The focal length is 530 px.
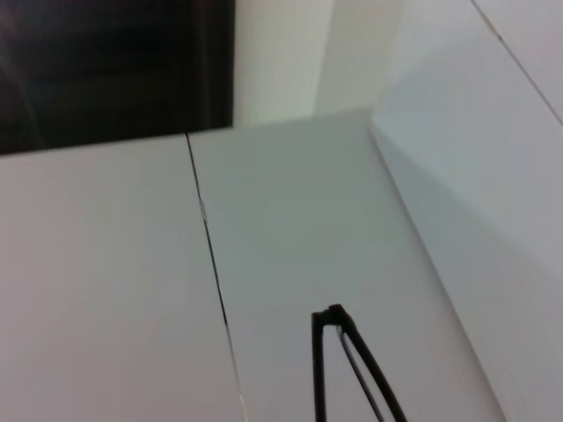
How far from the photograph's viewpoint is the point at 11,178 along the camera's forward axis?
783 millimetres

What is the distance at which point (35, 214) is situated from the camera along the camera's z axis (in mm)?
760

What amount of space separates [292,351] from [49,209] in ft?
1.30

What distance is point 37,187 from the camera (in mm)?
780

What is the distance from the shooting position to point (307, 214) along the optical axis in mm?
827

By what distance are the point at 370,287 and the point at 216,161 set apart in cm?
30.6

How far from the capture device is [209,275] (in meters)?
0.76

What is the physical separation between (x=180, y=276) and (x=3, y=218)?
0.849 ft

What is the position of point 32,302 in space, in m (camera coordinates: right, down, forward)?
(-0.331, 0.118, 0.699)

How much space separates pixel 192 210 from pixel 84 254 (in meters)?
0.16

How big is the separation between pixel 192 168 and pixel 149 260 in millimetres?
161

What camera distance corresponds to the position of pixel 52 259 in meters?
0.73

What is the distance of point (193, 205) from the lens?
2.606ft

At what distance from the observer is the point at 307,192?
2.737 ft

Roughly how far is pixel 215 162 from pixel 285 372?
13.27 inches

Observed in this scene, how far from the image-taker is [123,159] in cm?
81.7

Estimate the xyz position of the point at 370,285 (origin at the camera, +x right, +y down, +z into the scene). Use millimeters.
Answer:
(122, 107, 782)

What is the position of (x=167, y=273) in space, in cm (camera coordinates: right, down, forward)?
(-16.9, 8.7, 75.3)
